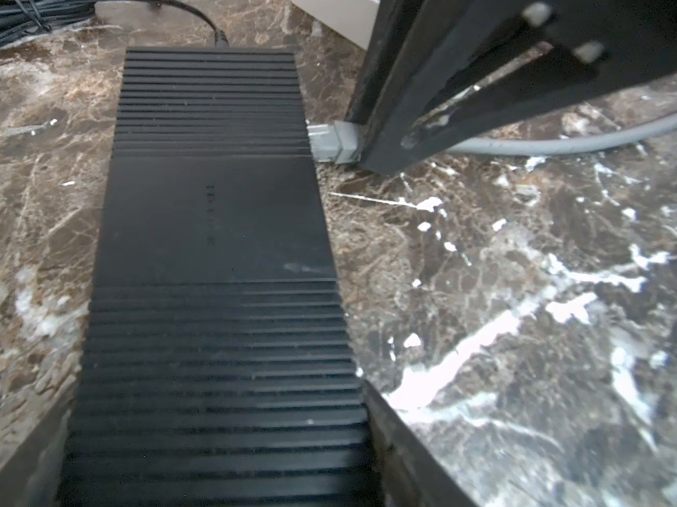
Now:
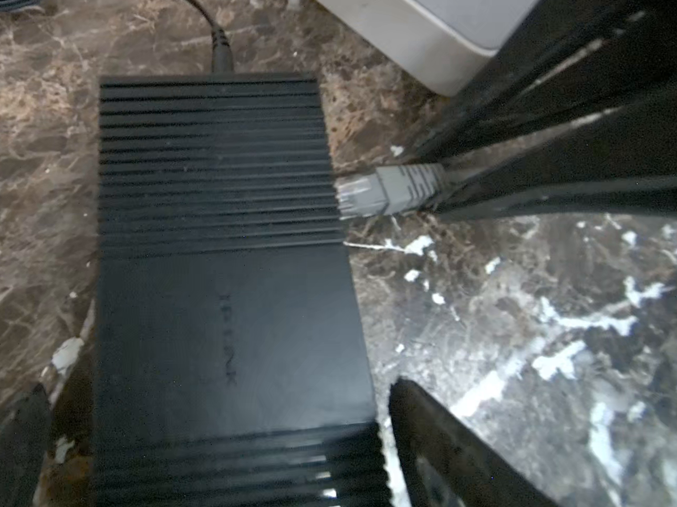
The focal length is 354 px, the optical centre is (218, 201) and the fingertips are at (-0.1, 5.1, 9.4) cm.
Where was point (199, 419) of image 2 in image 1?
[182, 269]
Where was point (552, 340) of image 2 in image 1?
[563, 289]
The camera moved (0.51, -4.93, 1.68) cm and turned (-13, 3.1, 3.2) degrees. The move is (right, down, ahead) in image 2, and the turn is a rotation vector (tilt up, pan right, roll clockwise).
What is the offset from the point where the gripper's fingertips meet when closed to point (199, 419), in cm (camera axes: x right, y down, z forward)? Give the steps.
Same point in image 1: (182, 269)
Lens distortion: small
Corrected for the turn = (182, 269) rotated by (13, -3.1, -3.2) degrees = (165, 190)
Disparity in y = 190 - 419 = -229 px
Pixels from centre = 190 - 201 = -11 px
Depth = (focal length × move down - pixels from centre × move ahead) / disparity = (354 × (-4.93) - (-11) × 1.68) / (-229) = (-1745.22 - (-18.48)) / (-229) = -1726.74 / (-229) = 7.5 cm
Right of the camera ≈ -0.4 cm
Down from the camera ≈ 4.4 cm
Offset = (right, down, depth) - fingertips = (-0.4, 4.4, 7.5) - (-0.1, 5.1, 9.4) = (-0.3, -0.7, -1.9) cm
Between the fingers? maybe
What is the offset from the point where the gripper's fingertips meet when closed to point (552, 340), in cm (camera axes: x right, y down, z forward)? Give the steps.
Same point in image 1: (563, 289)
Lens distortion: small
Corrected for the turn = (563, 289) rotated by (13, -3.1, -3.2) degrees = (522, 187)
Disparity in y = 187 - 340 = -153 px
Pixels from centre = 187 - 201 = -14 px
Depth = (focal length × move down - pixels from centre × move ahead) / disparity = (354 × (-4.93) - (-14) × 1.68) / (-153) = (-1745.22 - (-23.52)) / (-153) = -1721.7 / (-153) = 11.3 cm
Right of the camera ≈ 10.7 cm
Down from the camera ≈ 4.2 cm
Offset = (right, down, depth) - fingertips = (10.7, 4.2, 11.3) - (-0.1, 5.1, 9.4) = (10.8, -0.9, 1.9) cm
Between the fingers? no
